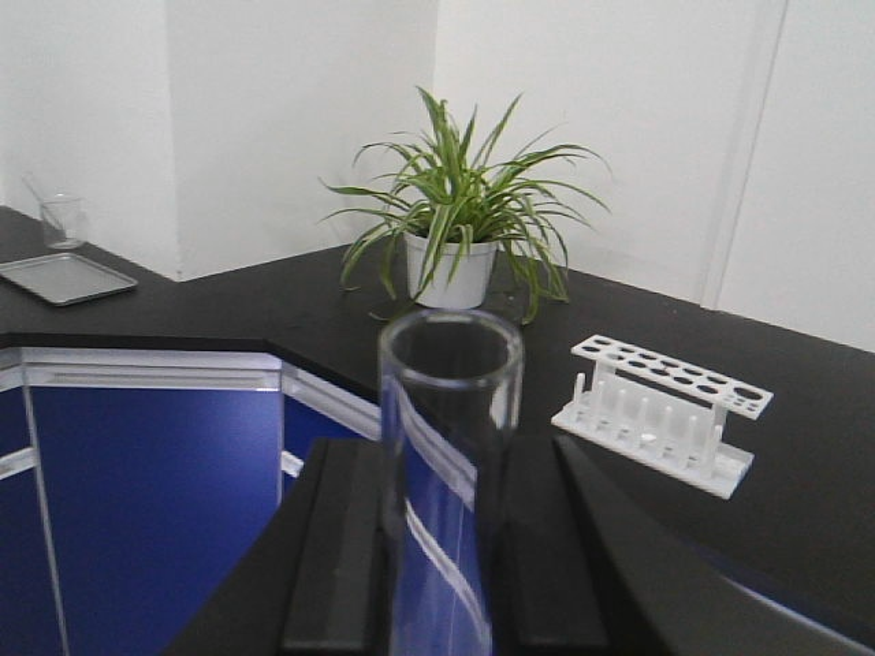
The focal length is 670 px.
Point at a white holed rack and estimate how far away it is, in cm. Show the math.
Location: (673, 433)
Edge pixels: (641, 462), (678, 359)
Size in the image = sqrt((678 - 641)^2 + (462 - 359)^2) = 109 px
Physical size: about 13.5 cm
Distance = focal length * physical size / size in the image = 670 * 13.5 / 109 = 83.0 cm
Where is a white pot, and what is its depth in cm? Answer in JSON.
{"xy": [462, 293], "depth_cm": 117.8}
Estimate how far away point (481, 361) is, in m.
0.10
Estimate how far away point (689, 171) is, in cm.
129.0
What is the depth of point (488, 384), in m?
0.09
